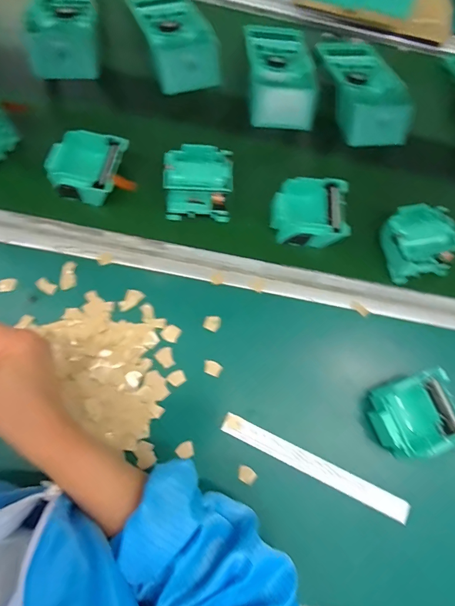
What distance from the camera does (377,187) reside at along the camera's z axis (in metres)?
0.49

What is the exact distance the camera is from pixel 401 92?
0.50 m

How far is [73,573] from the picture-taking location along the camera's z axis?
0.697 feet

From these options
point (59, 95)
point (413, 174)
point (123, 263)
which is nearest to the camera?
point (123, 263)

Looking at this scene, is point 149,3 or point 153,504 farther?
point 149,3

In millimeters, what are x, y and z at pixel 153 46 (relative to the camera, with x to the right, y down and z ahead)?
(-97, -339, 473)

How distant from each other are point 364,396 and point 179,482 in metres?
0.24

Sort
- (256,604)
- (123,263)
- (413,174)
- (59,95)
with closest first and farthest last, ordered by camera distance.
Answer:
(256,604), (123,263), (59,95), (413,174)

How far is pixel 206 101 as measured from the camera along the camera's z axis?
48.2 cm

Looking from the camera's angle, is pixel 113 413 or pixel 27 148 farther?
pixel 27 148

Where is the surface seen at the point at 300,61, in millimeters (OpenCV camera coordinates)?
(101, -337, 499)

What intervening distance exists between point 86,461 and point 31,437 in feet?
0.14

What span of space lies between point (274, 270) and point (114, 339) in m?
0.20

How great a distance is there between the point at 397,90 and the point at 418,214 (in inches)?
8.17

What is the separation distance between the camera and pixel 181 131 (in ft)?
1.62

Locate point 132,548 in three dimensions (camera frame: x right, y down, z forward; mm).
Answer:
(-66, 170, 247)

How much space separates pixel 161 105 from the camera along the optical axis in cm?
47.5

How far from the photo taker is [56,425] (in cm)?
27.0

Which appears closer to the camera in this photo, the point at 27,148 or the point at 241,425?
the point at 241,425

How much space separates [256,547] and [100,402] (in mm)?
192

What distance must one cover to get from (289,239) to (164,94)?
0.833 feet

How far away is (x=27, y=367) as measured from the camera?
0.872 feet

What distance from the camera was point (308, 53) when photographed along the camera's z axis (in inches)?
19.90
